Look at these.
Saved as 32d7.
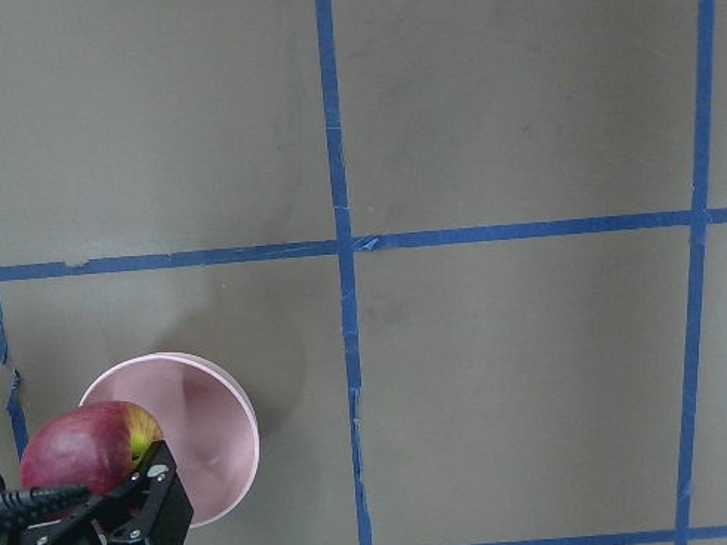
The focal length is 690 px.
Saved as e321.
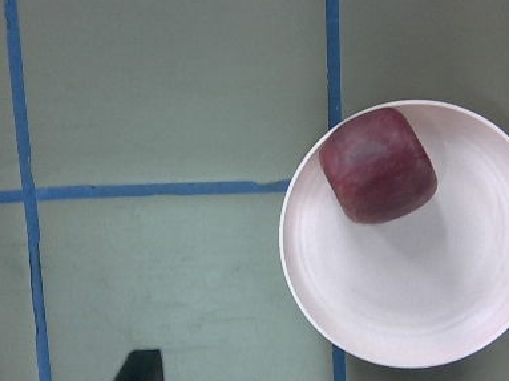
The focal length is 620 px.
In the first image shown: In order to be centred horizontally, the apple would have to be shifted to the right.
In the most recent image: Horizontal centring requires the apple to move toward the left.
